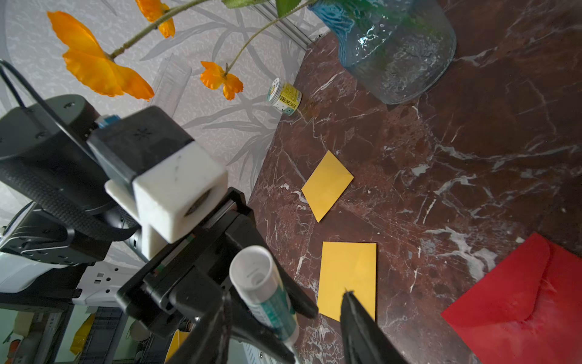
Operator: fingertips to the red envelope at x=516, y=317, forward component along the gripper's axis only?
Robot: approx. 46 mm
Operator: How do I get my jaws over to the glue stick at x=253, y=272? Need all three directions.
Robot: left 17 mm, up 2 mm, forward 13 mm
Operator: What left-right shift would put the TCP in line with the yellow envelope at x=330, y=178?
Robot: right 92 mm
Operator: Along the approach axis only, how far from the fingertips to the yellow envelope at x=330, y=178?
Robot: approx. 320 mm
